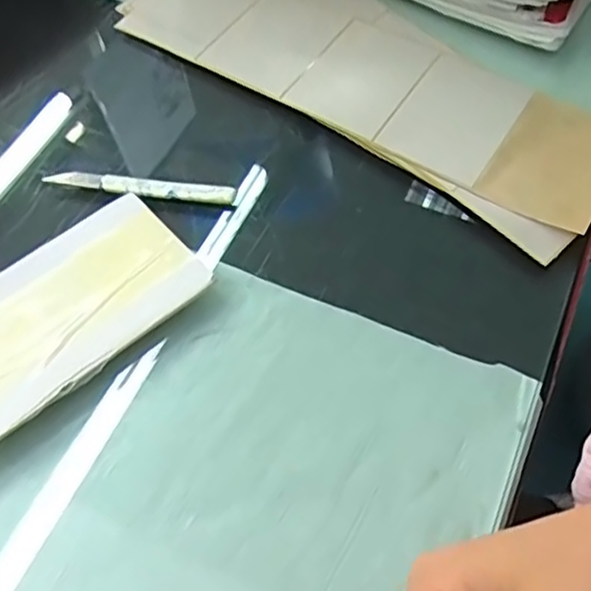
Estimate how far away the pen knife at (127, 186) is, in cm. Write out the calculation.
Edge pixels: (44, 176), (235, 196)
Actual span across the line of sight ≈ 11.1 cm
Apparent span = sqrt((235 - 44)^2 + (196 - 176)^2) = 192 px
Focal length ≈ 670 px
Depth = focal length * actual span / apparent span = 670 * 11.1 / 192 = 38.7 cm
